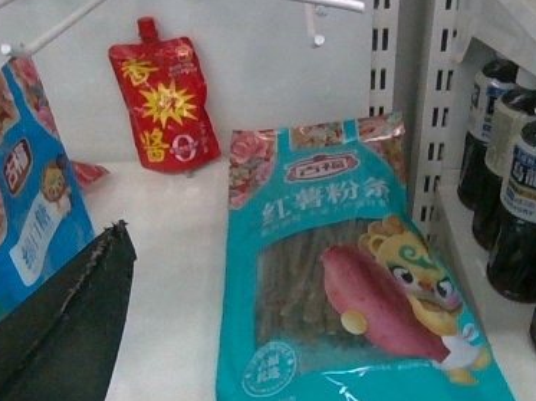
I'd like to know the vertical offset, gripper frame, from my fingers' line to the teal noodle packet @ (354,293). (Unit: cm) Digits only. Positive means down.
26.8
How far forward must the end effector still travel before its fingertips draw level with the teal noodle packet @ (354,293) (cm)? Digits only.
23.7
